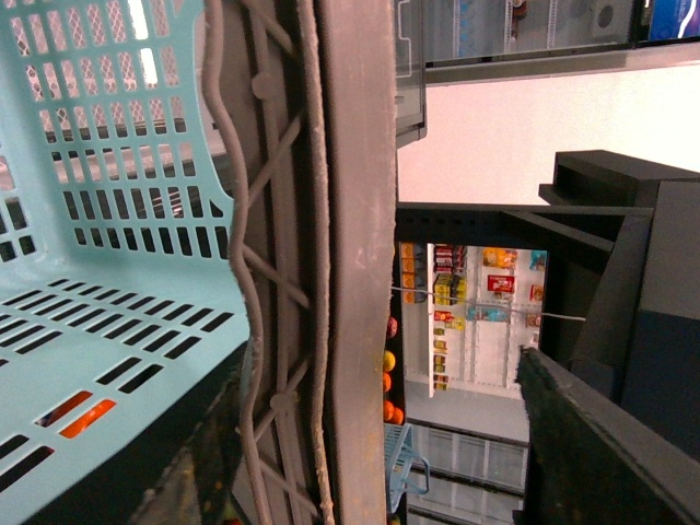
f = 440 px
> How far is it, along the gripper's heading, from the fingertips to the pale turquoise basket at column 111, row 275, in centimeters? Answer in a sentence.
That'd be 19.8 cm.
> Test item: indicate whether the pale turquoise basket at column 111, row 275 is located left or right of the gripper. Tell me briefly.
Left, no doubt.
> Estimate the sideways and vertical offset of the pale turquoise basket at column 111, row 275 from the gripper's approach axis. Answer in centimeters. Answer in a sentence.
Go 18.5 cm left and 9.6 cm down.
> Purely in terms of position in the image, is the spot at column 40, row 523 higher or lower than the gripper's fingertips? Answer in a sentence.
The spot at column 40, row 523 is lower in the image.
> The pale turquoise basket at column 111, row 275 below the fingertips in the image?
No.
